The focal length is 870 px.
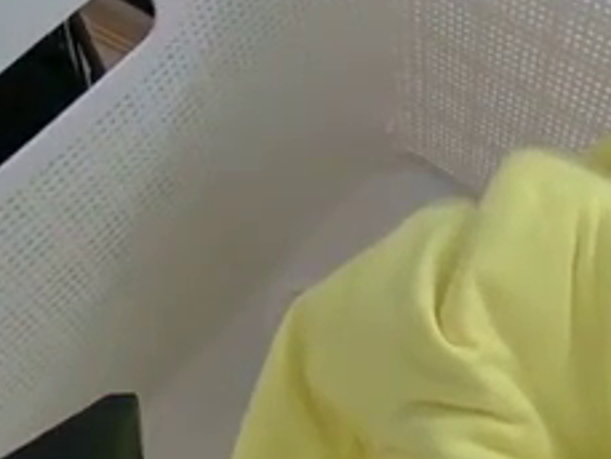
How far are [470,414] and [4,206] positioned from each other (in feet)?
0.476

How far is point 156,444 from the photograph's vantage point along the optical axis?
36.3 centimetres

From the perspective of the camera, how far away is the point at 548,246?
0.216 meters

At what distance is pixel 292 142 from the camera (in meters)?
0.345

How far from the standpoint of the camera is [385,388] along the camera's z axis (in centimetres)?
21.7

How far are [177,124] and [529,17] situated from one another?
126mm

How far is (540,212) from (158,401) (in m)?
0.209

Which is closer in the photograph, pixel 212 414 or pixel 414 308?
pixel 414 308

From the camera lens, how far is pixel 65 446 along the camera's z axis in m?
0.086

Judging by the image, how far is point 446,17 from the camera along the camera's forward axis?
0.331 metres

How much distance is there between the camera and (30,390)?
302 millimetres

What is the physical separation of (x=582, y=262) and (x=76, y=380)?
0.192m

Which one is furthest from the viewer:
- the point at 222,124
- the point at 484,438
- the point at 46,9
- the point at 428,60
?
the point at 428,60

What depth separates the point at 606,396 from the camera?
0.214 meters

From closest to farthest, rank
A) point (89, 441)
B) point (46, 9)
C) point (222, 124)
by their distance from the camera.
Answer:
point (89, 441) < point (46, 9) < point (222, 124)

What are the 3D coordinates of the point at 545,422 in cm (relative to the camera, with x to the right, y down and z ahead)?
(6.1, 4.9, 21.5)

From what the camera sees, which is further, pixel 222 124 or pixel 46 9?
pixel 222 124

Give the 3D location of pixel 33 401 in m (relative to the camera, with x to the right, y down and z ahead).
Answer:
(-0.097, 0.062, 0.306)

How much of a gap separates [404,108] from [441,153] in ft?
0.094

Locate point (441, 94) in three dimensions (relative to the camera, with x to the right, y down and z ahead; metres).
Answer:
(0.057, -0.056, 0.365)

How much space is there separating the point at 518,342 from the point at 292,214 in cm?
17.5

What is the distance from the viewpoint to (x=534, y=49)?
0.307 meters

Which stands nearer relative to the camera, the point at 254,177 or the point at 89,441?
the point at 89,441
